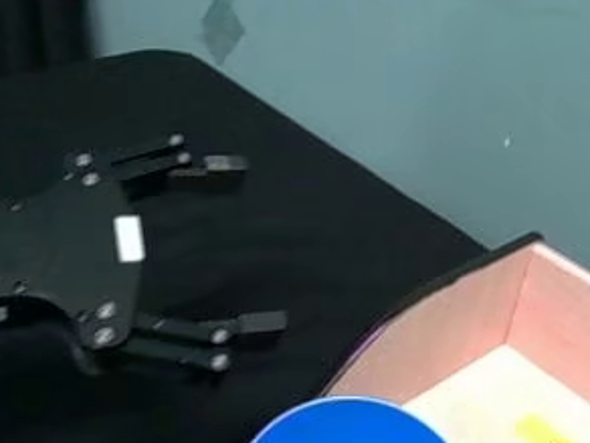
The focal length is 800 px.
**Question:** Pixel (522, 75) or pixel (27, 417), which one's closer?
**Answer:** It's pixel (27, 417).

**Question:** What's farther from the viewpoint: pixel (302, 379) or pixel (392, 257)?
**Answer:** Pixel (392, 257) is further away.

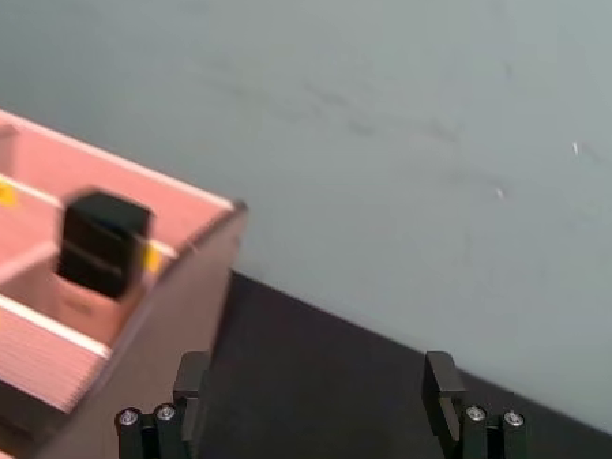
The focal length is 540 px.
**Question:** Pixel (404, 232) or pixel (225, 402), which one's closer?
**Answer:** It's pixel (225, 402).

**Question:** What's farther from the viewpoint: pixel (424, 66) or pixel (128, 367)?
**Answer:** Pixel (424, 66) is further away.

